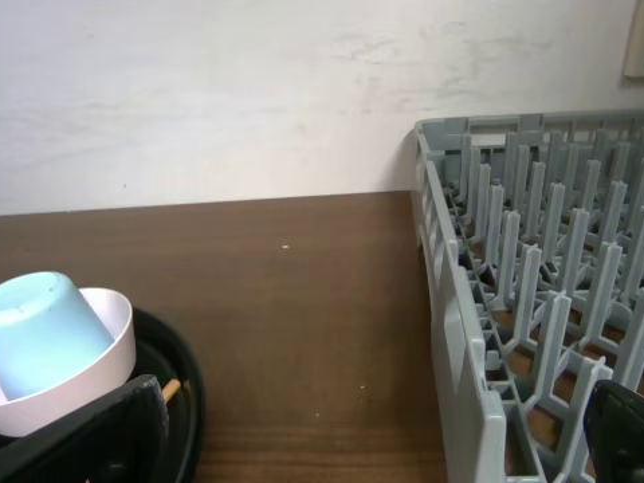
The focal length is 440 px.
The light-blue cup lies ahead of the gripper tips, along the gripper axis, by 167 millimetres.
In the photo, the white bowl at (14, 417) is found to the left of the gripper.
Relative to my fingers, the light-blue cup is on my left.
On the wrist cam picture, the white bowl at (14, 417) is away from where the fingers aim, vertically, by 148 millimetres down.
